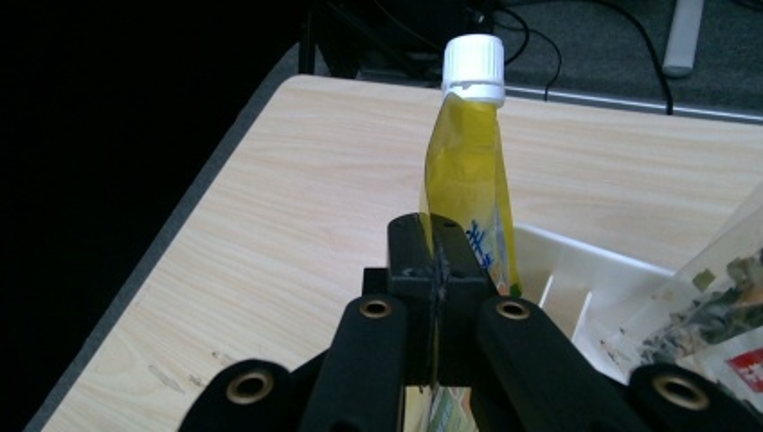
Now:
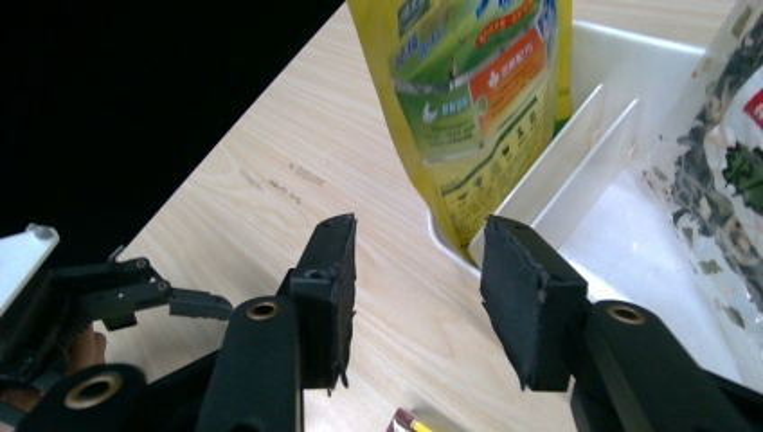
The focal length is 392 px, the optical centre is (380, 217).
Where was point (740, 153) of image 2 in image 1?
[724, 390]
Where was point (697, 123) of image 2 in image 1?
[663, 338]
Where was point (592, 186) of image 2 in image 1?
hidden
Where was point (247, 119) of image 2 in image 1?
[148, 292]
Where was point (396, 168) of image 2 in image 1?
hidden
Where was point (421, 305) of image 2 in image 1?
out of view
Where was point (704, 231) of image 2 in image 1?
hidden
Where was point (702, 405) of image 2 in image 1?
on the gripper
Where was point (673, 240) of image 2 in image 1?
hidden
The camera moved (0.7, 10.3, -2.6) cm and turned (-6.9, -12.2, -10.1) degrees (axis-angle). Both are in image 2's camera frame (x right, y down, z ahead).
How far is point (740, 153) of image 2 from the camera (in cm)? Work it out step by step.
Match in image 1: (724, 390)
Lens distortion: small
Without the rotation = (724, 390) rotated by (6.9, 12.2, 10.1) degrees = (835, 444)
Parallax in y = 444 − 153 = 291 px
Pixels from centre = 444 − 217 = 227 px
Depth = (focal length × move down − pixels from centre × move ahead) / parallax = (392 × 10.3 − 227 × (-2.6)) / 291 = (4037.6 − (-590.2)) / 291 = 4627.8 / 291 = 15.9 cm
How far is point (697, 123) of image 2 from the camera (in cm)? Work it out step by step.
Match in image 1: (663, 338)
Lens distortion: small
Without the rotation = (663, 338) rotated by (6.9, 12.2, 10.1) degrees = (770, 369)
Parallax in y = 369 − 123 = 246 px
Pixels from centre = 369 − 217 = 152 px
Depth = (focal length × move down − pixels from centre × move ahead) / parallax = (392 × 10.3 − 152 × (-2.6)) / 246 = (4037.6 − (-395.2)) / 246 = 4432.8 / 246 = 18.0 cm
